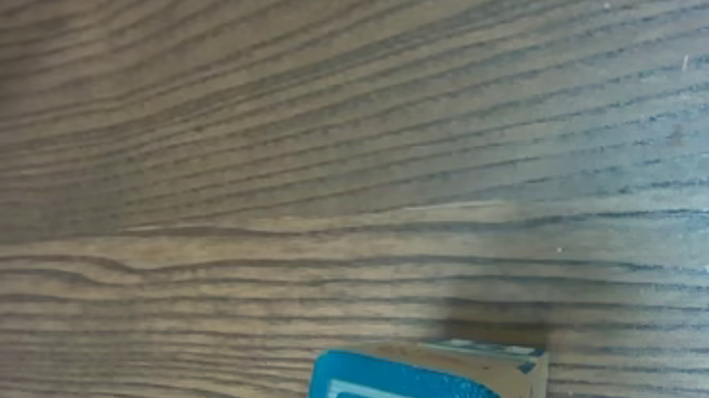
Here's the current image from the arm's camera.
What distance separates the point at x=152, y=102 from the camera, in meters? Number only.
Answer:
0.23
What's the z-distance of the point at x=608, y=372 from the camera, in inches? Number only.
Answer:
6
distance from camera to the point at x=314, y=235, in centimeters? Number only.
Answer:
20
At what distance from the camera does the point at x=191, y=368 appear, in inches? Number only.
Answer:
8
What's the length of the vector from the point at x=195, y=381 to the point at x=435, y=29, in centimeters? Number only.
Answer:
14
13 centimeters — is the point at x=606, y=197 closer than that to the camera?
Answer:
Nope
